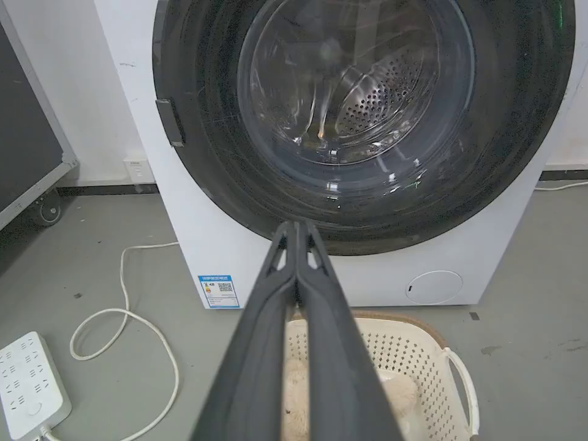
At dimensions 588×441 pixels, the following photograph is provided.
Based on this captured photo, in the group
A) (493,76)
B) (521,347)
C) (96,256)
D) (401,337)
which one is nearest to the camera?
(493,76)

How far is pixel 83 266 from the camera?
2.891ft

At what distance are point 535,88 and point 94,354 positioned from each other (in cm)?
90.2

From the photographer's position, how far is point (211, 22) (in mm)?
332

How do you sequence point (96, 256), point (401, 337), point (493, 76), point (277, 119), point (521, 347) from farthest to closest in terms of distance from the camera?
point (96, 256) → point (521, 347) → point (401, 337) → point (277, 119) → point (493, 76)

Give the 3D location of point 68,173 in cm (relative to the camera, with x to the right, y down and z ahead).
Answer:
(-84.8, -17.9, 112.8)

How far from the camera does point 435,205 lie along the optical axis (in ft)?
1.417

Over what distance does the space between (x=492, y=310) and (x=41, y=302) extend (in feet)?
3.661

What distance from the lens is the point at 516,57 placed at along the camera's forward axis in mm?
317

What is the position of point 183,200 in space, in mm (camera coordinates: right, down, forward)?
(-182, -32, 497)

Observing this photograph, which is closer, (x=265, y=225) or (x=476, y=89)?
(x=476, y=89)

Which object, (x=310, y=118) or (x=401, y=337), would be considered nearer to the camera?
(x=310, y=118)

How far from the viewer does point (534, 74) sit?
320 mm

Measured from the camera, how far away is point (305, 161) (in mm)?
478

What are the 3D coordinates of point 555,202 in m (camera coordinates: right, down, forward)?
(0.862, -0.059, 0.929)

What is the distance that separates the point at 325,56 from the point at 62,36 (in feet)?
2.983

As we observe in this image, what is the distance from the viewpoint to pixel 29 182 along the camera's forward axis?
90.5cm

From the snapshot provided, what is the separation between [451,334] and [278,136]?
0.541 m

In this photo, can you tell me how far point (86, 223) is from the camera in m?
1.053

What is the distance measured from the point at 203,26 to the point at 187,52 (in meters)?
0.034

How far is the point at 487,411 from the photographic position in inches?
19.90

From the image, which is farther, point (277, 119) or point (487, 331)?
point (487, 331)

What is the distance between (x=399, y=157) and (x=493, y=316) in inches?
18.10
